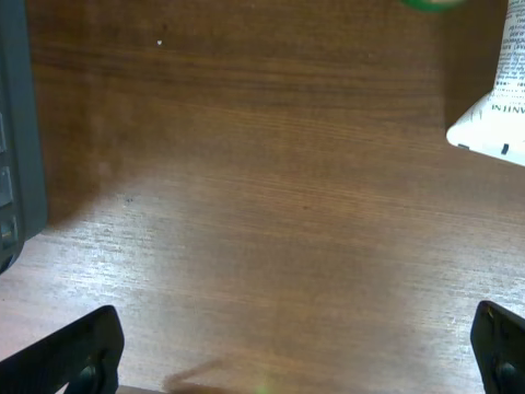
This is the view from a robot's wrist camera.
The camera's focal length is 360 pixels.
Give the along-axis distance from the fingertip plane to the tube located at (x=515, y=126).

About 5.2 inches

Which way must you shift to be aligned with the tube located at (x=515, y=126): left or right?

Right

